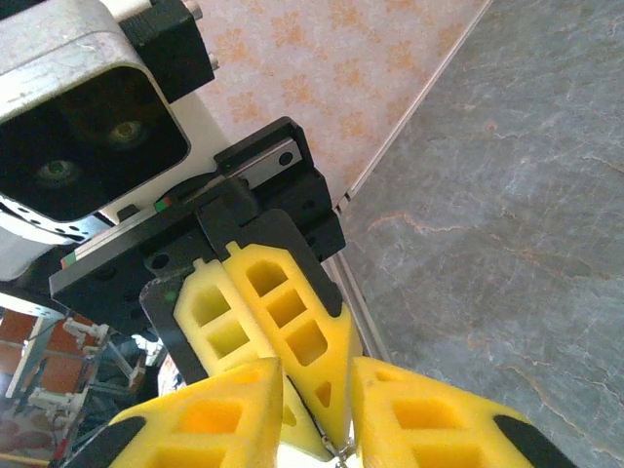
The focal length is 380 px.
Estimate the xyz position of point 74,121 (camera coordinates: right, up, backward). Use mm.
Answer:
(-52, 24, -82)

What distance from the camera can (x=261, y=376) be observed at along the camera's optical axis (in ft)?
0.256

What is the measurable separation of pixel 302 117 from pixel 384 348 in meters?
0.420

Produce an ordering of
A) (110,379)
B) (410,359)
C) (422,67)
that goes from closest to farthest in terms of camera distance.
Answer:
(410,359) < (422,67) < (110,379)

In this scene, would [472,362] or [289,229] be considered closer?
[289,229]

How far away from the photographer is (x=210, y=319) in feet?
0.382

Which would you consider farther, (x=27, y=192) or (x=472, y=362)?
(x=472, y=362)

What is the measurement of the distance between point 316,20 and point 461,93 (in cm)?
25.7

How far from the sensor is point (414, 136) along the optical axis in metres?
0.582

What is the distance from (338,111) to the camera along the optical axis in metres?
0.685

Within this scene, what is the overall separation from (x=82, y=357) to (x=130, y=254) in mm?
4101

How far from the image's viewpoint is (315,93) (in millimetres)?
659

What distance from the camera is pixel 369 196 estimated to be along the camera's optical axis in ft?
2.055

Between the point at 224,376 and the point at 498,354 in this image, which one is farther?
the point at 498,354

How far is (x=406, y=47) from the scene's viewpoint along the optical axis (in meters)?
0.648

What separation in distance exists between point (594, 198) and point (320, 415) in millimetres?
331

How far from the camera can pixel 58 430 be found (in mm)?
3125

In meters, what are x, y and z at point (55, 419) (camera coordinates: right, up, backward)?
(-2.181, -1.579, -3.155)

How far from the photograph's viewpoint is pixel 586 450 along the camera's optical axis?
0.855 ft

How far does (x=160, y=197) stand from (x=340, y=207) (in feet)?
1.966

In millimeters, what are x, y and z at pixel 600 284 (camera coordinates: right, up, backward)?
(220, -41, -292)

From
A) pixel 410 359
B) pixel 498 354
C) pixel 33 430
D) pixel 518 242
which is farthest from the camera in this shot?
pixel 33 430

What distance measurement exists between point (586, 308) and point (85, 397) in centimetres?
401.8
